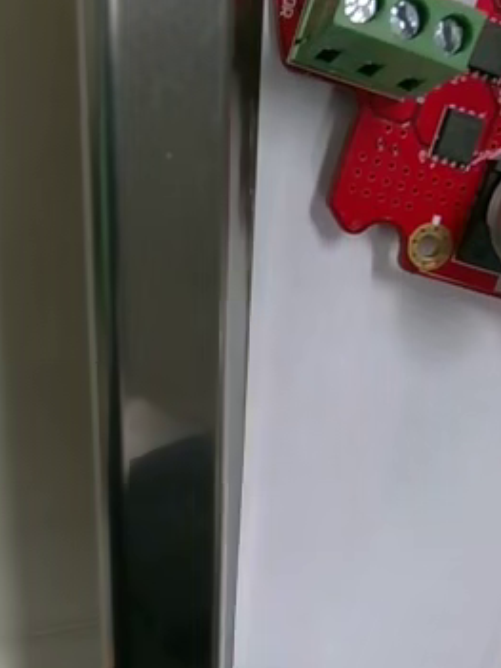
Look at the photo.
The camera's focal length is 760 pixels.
Please tell me the depth of the spot at column 71, row 284 as seen from the camera.
a) 4.2 in
b) 7.0 in
a
From where the camera sits, does the spot at column 440, row 457 lie nearer than the spot at column 461, row 157?
a) Yes
b) No
b
How much distance separates the camera from the spot at column 393, row 223?
a) 4.7 in
b) 9.3 in
a
distance from the spot at column 56, row 568 to the spot at column 393, row 223?
a) 1.8 in
b) 5.1 in
c) 8.7 in
d) 3.0 in
d
